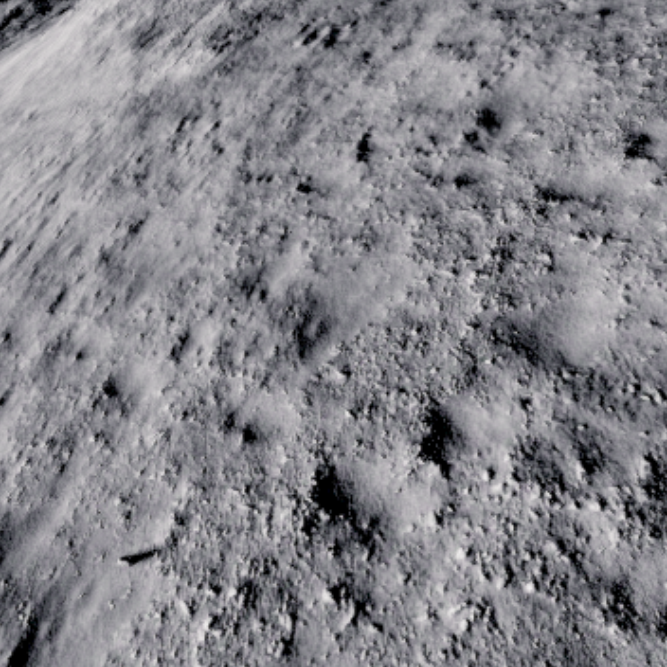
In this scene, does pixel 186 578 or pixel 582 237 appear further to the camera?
pixel 582 237

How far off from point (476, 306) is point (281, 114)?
8.04 metres

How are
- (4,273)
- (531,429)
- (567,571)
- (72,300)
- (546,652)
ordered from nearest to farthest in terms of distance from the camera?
(546,652)
(567,571)
(531,429)
(72,300)
(4,273)

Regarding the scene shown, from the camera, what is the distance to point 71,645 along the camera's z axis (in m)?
5.11

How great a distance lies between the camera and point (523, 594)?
370cm

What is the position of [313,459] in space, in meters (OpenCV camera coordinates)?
(-0.17, 1.16, 5.41)

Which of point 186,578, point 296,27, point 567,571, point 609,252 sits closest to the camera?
point 567,571

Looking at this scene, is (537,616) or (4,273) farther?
(4,273)

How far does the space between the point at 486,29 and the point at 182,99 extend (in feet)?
29.0

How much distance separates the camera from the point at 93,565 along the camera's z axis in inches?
224

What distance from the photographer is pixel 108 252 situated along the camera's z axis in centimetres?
1139

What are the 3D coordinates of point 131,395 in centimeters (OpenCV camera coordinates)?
(-246, 80, 759)

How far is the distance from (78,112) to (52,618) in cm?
2092

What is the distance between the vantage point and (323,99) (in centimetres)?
1206

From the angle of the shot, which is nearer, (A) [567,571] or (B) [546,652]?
(B) [546,652]

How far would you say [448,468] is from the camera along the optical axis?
4.68m

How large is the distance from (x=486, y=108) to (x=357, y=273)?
3460 millimetres

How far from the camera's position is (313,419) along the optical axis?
19.0 ft

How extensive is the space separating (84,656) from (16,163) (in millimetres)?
20273

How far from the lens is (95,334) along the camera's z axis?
9.26m

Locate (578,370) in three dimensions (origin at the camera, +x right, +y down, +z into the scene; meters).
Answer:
(2.00, 0.32, 4.80)

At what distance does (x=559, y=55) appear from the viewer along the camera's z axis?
899cm

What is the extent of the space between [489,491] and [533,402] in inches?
34.2
